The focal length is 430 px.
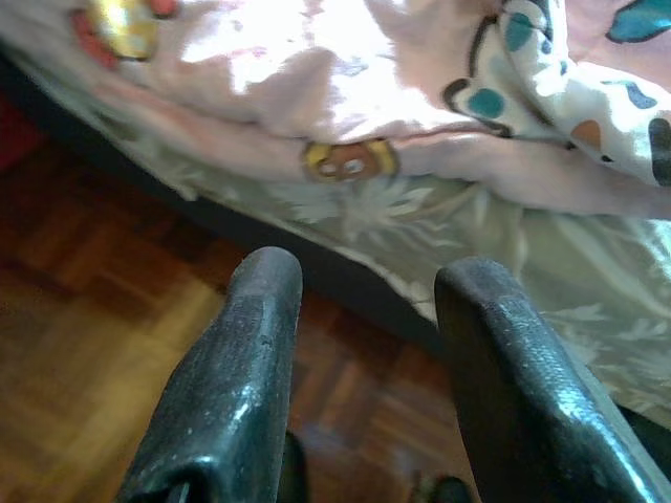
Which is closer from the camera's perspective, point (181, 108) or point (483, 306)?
point (483, 306)

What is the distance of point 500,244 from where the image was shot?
35.7cm

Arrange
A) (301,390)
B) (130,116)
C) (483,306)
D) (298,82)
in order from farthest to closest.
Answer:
(301,390), (130,116), (298,82), (483,306)

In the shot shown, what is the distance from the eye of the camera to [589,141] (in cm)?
26.4

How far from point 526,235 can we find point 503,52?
145 millimetres

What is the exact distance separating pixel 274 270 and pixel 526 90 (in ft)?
0.877

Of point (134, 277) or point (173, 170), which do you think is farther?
point (134, 277)

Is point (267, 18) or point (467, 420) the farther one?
point (267, 18)

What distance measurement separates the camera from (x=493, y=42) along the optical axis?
0.299 metres

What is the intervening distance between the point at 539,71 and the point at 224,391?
0.974 ft

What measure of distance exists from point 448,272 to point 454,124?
233mm

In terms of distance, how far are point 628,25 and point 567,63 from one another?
63mm

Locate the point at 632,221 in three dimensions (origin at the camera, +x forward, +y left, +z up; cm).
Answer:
(32.2, -22.9, 2.3)

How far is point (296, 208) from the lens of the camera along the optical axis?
431 mm

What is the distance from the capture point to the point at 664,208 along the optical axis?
0.284 metres

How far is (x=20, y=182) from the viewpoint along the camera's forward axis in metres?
0.848

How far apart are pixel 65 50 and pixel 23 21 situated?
0.041 m

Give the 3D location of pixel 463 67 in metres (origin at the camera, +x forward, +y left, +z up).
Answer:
(0.309, -0.094, 0.135)

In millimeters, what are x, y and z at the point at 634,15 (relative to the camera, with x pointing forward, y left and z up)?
(292, -209, 165)

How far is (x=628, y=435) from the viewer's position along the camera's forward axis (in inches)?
2.13

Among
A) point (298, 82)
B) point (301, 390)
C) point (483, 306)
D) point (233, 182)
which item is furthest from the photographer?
point (301, 390)

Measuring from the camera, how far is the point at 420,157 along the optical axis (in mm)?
314

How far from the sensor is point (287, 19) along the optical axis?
1.008ft
